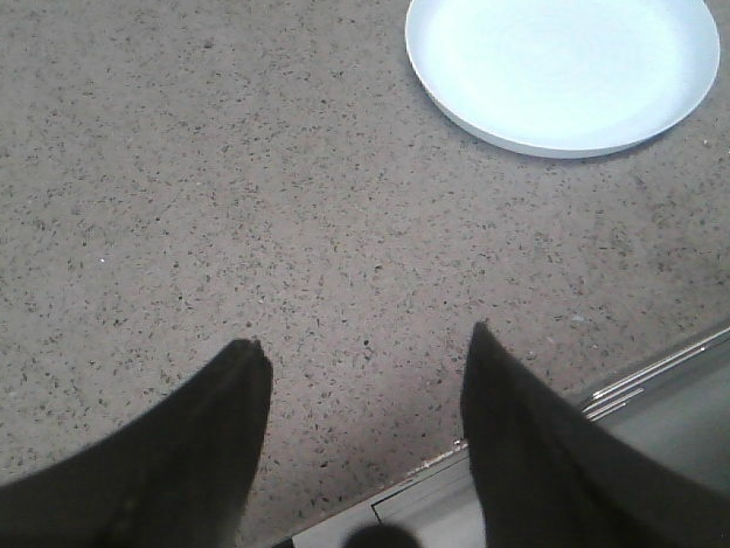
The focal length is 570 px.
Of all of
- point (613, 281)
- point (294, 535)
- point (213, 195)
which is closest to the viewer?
point (294, 535)

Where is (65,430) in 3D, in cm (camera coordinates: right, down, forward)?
(-13.9, 7.3, 27.2)

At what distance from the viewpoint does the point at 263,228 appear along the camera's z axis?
313 millimetres

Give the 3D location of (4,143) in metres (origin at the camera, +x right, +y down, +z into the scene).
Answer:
(-0.221, -0.080, 0.351)

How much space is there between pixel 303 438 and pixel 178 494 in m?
0.19

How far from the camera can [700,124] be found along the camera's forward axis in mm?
325

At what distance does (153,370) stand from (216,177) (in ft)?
0.38

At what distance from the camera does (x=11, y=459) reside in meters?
0.27

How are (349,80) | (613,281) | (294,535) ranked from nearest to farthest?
(294,535) < (613,281) < (349,80)

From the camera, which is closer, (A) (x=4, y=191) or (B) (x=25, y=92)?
(A) (x=4, y=191)

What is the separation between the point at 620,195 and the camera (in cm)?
30.8

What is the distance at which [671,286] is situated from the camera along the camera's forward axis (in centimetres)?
28.5

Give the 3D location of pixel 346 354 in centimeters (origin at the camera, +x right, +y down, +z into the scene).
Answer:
(-0.9, 3.9, 28.0)

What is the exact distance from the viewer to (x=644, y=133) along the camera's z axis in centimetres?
31.4

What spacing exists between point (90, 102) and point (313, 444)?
0.849 feet

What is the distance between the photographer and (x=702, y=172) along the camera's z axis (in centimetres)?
31.1

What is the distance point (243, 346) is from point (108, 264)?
22.6 cm

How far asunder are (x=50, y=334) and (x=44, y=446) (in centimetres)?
5.6

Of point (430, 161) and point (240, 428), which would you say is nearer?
point (240, 428)

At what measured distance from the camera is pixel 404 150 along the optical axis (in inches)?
13.00

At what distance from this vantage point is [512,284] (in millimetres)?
290

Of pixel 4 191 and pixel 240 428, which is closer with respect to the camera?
pixel 240 428

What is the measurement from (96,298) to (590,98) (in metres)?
0.30
